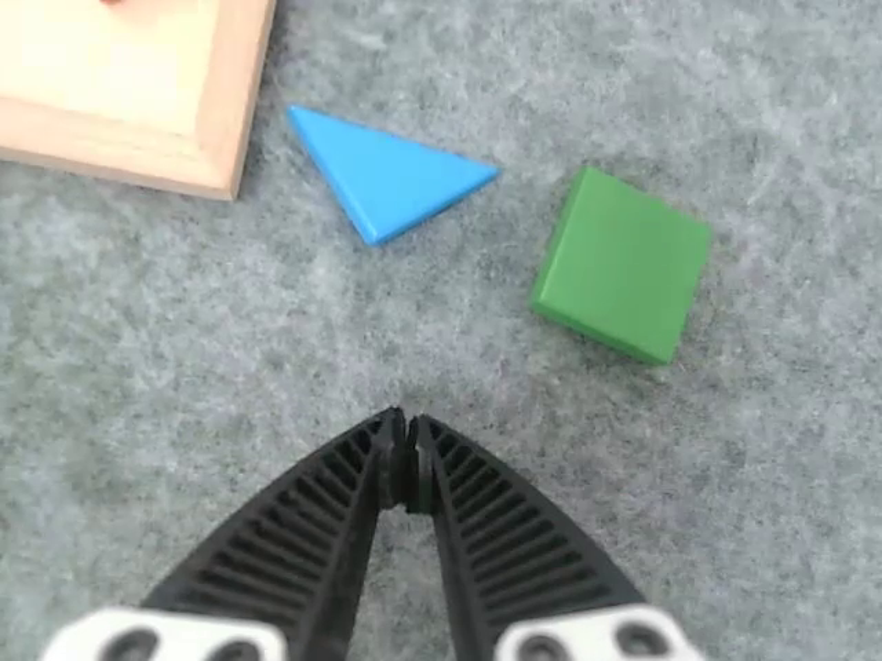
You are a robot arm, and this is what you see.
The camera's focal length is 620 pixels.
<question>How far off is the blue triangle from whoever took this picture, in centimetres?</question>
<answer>13.6 cm</answer>
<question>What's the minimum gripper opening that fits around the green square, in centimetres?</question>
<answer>3.6 cm</answer>
